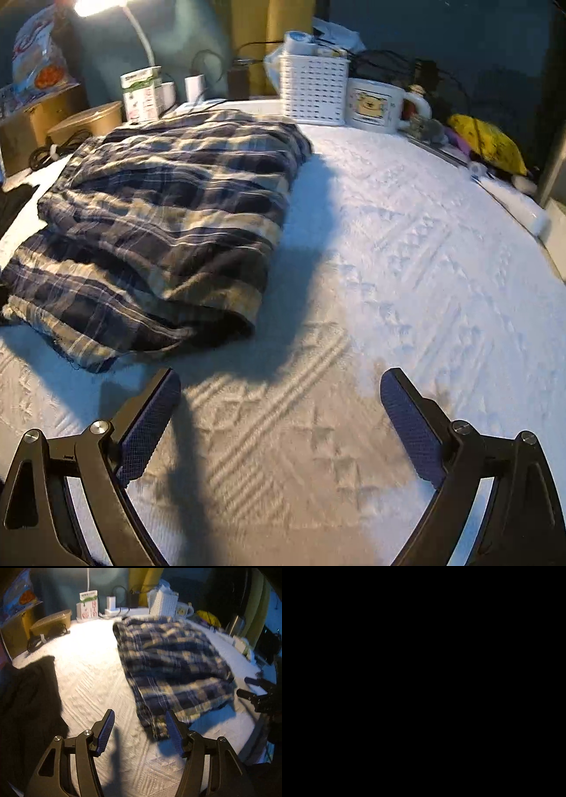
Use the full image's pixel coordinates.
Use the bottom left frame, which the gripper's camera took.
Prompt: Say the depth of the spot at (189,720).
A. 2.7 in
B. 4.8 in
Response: B

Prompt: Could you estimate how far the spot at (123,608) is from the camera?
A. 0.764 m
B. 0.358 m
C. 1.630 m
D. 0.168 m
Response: B

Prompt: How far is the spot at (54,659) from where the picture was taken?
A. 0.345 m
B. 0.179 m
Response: B

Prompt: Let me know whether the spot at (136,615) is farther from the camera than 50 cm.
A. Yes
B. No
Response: B

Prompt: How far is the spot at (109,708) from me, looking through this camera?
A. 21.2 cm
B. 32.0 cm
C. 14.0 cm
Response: C

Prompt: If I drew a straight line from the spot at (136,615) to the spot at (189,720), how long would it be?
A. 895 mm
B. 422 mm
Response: B

